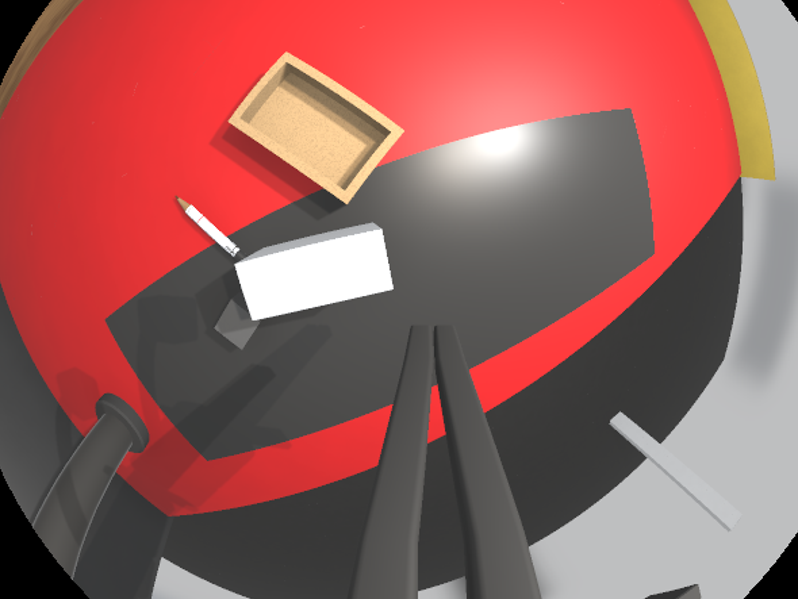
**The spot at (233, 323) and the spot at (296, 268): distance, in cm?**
9.6

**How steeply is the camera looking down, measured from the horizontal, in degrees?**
69

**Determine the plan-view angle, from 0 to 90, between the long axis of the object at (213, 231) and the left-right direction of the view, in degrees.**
42

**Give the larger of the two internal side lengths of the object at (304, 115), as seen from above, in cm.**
9.9

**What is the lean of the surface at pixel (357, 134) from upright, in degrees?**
90

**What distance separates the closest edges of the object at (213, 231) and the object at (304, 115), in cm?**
7.2

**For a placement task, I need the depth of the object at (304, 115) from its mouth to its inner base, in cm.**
1.9

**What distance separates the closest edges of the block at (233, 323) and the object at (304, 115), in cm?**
11.1

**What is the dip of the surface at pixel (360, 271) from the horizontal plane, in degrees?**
0

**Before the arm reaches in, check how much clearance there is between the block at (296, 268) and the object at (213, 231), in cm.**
1.5

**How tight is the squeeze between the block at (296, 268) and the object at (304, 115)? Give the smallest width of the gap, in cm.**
1.8

